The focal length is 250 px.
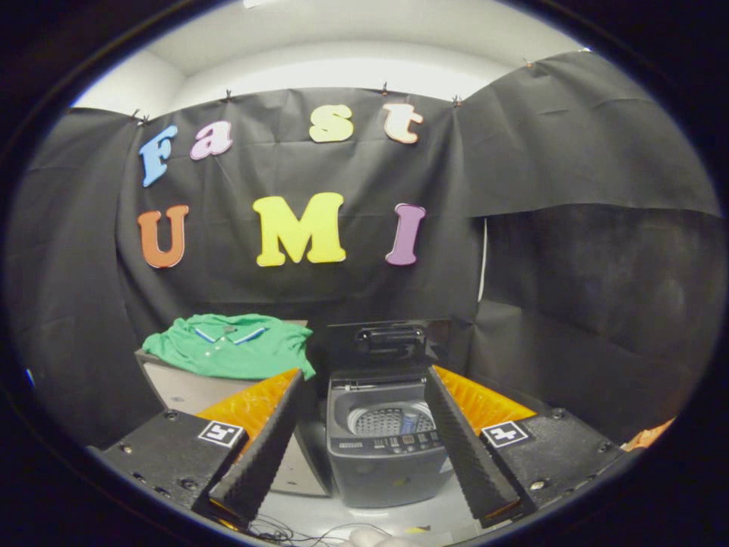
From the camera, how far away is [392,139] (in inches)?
37.07

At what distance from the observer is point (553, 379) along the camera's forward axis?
0.635 metres

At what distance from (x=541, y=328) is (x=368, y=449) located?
0.739 m

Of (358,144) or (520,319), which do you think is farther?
(358,144)

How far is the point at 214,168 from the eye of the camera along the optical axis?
845 millimetres

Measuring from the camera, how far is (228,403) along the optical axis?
0.092m

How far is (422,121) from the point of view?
94.4cm

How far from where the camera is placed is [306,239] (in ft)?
3.128

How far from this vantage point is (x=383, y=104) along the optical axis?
2.980ft

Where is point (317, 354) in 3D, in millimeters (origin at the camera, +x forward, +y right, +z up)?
(1095, -221, -432)

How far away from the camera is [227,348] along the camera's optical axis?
0.462 meters

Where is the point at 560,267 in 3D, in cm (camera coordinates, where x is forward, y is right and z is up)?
(64.7, 65.7, 3.4)

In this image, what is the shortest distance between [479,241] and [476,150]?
0.476 m

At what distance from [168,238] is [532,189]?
1473 mm

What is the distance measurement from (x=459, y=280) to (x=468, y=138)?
761 mm

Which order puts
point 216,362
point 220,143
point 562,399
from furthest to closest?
point 220,143, point 562,399, point 216,362

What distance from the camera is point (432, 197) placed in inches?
40.38

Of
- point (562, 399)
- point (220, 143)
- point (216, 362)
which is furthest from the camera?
point (220, 143)

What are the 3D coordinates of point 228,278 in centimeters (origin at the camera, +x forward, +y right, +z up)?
(94.5, -57.3, -1.8)

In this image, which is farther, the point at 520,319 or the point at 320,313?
the point at 320,313

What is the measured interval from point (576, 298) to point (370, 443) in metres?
0.794

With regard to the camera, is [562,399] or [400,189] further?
[400,189]

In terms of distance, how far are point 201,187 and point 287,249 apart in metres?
0.528
